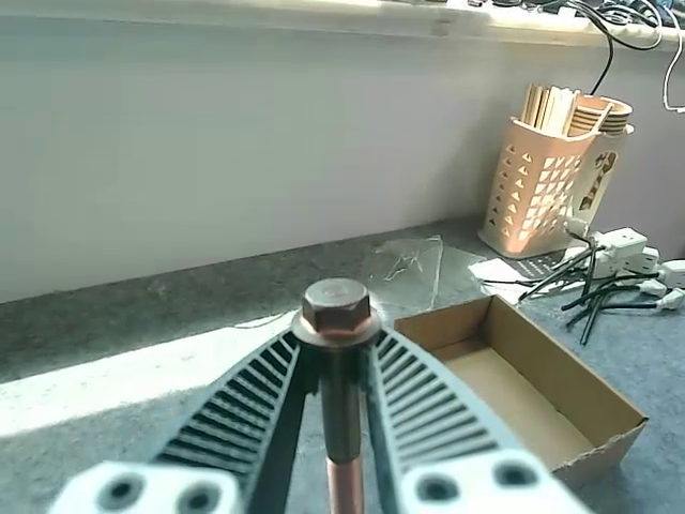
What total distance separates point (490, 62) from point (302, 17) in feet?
0.87

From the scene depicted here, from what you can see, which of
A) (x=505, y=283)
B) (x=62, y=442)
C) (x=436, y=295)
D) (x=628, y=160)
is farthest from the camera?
(x=628, y=160)

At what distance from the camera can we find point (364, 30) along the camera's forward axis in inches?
17.54

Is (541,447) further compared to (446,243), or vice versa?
(446,243)

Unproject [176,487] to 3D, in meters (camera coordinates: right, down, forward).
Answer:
(-0.025, 0.036, 0.074)

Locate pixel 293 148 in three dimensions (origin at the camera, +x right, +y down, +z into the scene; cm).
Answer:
(-5.0, -11.1, 49.9)

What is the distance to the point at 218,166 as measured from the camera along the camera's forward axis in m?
0.47

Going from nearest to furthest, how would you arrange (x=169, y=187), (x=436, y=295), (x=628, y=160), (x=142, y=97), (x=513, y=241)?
(x=142, y=97)
(x=169, y=187)
(x=436, y=295)
(x=513, y=241)
(x=628, y=160)

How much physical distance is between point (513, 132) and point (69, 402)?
51.2 cm

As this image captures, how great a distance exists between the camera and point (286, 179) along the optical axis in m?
0.51

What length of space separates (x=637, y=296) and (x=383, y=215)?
30.6cm

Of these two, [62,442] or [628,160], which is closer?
[62,442]

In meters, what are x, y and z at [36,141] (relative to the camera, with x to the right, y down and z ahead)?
(-0.242, -0.090, 0.383)

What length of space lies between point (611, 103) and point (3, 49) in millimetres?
579

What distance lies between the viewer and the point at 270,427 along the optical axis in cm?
9.3

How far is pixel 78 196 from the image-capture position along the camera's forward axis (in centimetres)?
42.0

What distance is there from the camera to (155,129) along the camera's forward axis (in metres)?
0.42

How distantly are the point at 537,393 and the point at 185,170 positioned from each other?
0.37 m

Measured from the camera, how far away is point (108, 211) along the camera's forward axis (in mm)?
439

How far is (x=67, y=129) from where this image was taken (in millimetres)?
390

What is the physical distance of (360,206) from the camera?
584mm

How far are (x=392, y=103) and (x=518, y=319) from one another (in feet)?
0.88

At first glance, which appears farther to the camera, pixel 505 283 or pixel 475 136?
pixel 475 136
